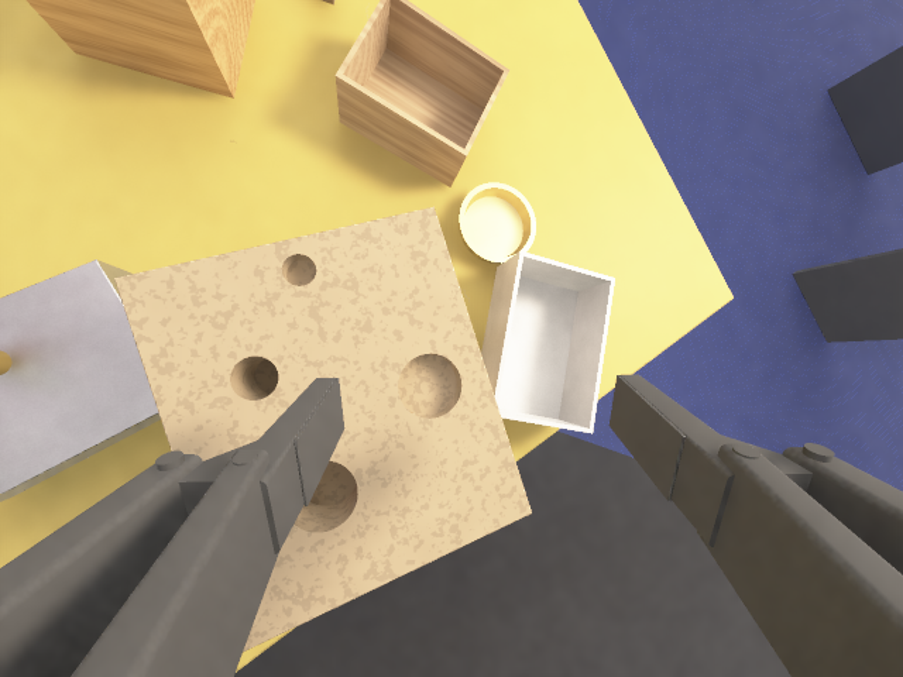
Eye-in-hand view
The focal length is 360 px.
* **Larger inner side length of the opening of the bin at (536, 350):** 4 inches
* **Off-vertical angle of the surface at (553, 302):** 90 deg
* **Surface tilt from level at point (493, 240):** 0 deg
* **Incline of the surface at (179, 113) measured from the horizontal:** 0 deg
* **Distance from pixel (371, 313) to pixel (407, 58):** 8 inches
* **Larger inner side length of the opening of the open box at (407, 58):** 3 inches
